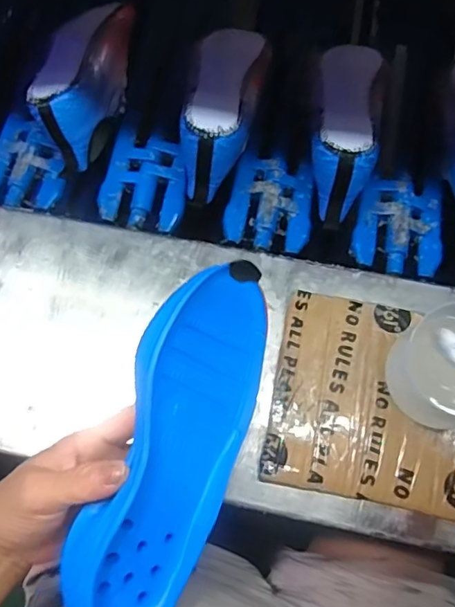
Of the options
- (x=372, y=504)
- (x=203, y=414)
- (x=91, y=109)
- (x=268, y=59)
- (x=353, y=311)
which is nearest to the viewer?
(x=203, y=414)

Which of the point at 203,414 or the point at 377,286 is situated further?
the point at 377,286

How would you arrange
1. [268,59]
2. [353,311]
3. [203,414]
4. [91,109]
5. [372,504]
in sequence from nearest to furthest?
[203,414], [372,504], [353,311], [91,109], [268,59]

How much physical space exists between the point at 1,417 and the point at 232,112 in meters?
0.370

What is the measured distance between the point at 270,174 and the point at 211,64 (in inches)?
5.22

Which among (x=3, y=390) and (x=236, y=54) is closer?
(x=3, y=390)

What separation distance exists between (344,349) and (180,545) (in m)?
0.232

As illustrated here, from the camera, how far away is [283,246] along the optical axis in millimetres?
582

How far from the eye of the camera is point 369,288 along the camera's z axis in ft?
1.674

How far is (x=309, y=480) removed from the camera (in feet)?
1.445

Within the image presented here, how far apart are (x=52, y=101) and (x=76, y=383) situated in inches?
11.01

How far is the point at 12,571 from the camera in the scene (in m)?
0.350

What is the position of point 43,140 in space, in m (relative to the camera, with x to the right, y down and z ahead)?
(-0.216, -0.192, 0.609)

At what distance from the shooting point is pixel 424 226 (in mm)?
584

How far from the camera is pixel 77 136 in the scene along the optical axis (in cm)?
54.9

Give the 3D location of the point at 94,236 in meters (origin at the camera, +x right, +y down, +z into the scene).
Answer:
(-0.137, -0.069, 0.529)

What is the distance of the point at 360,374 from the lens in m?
0.473

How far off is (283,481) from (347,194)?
28.9 cm

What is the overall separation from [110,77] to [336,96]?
0.820 ft

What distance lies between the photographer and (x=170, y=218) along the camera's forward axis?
58.4cm

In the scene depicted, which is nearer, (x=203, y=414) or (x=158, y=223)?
(x=203, y=414)

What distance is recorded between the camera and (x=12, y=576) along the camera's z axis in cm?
35.1

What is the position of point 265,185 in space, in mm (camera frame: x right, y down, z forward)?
(42, -131, 587)
